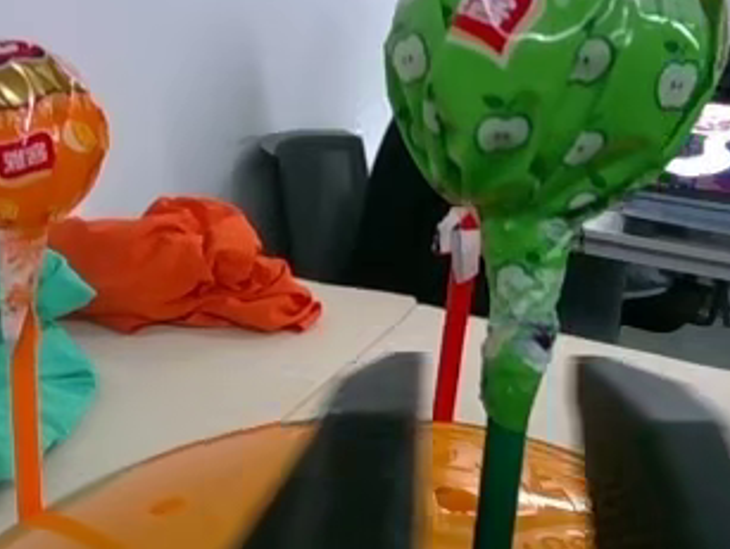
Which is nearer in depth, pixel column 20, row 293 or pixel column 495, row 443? pixel column 495, row 443
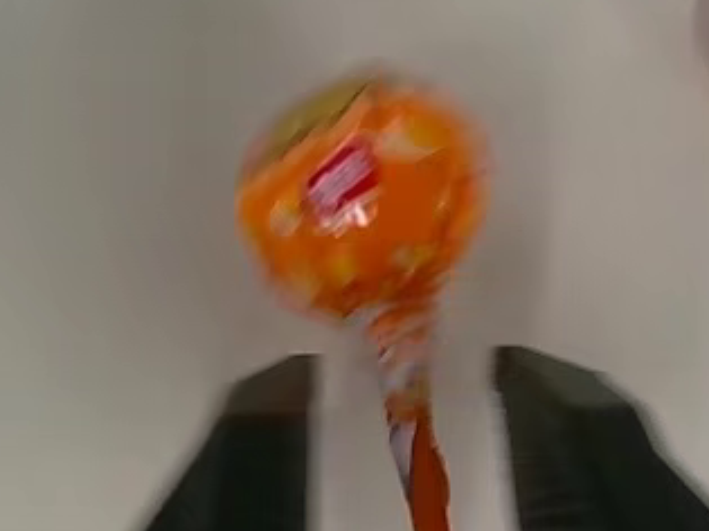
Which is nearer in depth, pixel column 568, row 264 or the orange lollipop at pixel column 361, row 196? orange lollipop at pixel column 361, row 196
